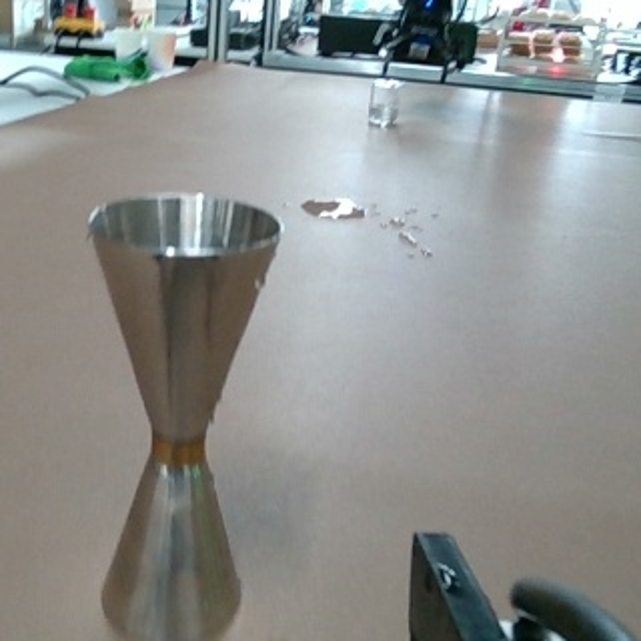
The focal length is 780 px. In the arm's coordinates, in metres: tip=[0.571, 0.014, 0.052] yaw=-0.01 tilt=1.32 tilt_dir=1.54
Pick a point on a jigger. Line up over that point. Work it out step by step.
Jigger: at (185, 261)
Spot straight below the gripper: below the picture
Error right in the picture ≈ -0.005 m
Error up in the picture ≈ 0.028 m
Picture right, in the arm's axes = (cos(yaw), sin(yaw)) = (cos(-0.01), sin(-0.01)) = (1.000, -0.010)
Picture up, in the arm's axes = (-sin(yaw), cos(yaw)) = (0.010, 1.000)
Move = error right × picture right + error up × picture up = -0.005 × (1.000, -0.010) + 0.028 × (0.010, 1.000) = (-0.005, 0.028) m
New position = tip + move = (0.571, 0.014) + (-0.005, 0.028) = (0.566, 0.042) m
Distance to move = √((-0.005)² + 0.028²) = 0.028 m
Lined up before the move (within 0.02 m)? 0.028 ≥ 0.02, so no
